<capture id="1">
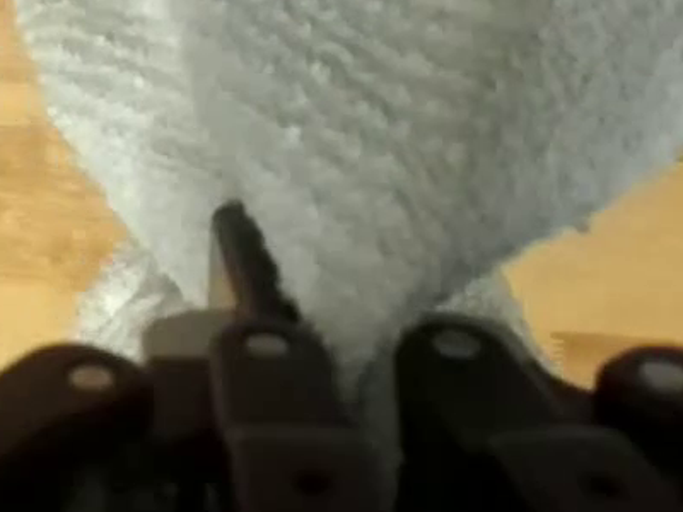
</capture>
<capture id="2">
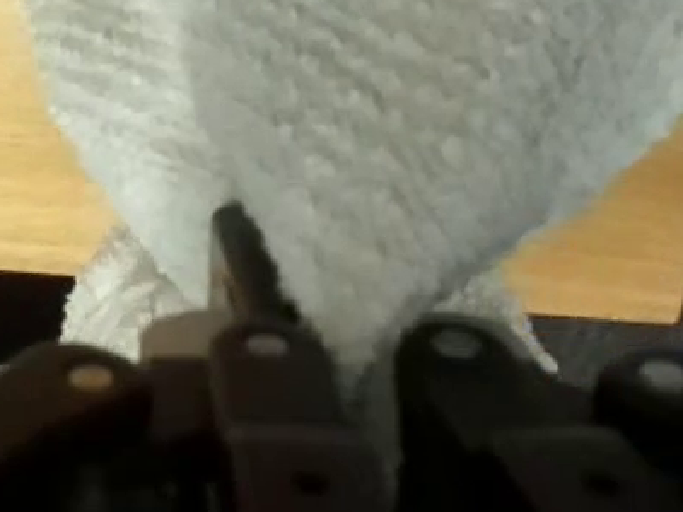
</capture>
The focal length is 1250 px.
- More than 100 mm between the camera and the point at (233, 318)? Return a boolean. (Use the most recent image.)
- true
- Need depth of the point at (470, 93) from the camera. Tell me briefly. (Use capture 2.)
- Roughly 145 mm from the viewpoint.
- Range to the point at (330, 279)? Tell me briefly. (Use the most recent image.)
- Looks like 143 mm.
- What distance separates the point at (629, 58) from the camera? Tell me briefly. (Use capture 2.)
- Somewhere near 156 mm.
